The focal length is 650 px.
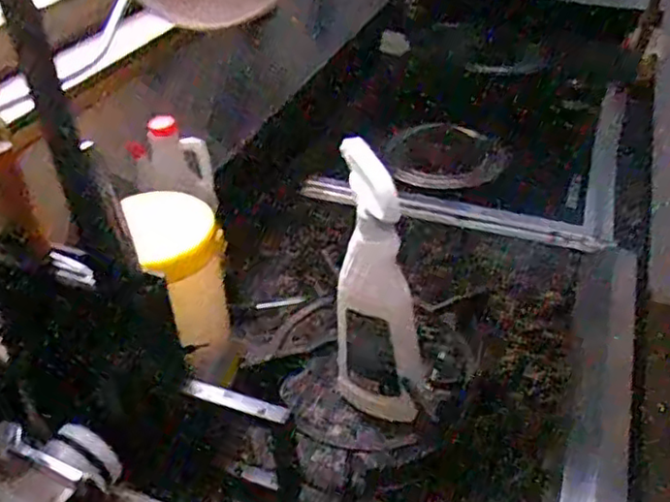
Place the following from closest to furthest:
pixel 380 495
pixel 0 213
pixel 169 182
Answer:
pixel 0 213 < pixel 380 495 < pixel 169 182

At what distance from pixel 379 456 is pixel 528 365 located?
0.162 metres

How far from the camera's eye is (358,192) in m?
0.533

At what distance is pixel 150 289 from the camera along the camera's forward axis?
0.557 meters

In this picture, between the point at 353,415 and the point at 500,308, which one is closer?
the point at 500,308

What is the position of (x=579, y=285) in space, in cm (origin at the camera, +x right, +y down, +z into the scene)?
(20.7, 2.9, 54.1)

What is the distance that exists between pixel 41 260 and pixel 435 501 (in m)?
0.399

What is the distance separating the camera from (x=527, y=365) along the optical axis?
0.578m

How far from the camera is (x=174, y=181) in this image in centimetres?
74.5

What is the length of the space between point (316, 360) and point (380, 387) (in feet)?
0.345

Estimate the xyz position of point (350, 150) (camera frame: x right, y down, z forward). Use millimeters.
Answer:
(13, -83, 544)

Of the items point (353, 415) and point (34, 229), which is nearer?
point (34, 229)

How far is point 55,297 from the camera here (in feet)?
1.825

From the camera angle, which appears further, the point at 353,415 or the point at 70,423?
the point at 353,415

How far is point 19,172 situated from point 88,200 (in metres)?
0.065

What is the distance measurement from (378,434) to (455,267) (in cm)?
18.9

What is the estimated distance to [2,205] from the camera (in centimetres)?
53.1

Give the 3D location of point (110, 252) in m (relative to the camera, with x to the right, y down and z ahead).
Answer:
(-0.177, 0.002, 0.529)

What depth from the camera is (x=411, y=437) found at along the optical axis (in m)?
0.602

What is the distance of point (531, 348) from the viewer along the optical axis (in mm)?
573

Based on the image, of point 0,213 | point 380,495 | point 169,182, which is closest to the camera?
point 0,213

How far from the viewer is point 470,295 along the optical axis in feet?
1.861
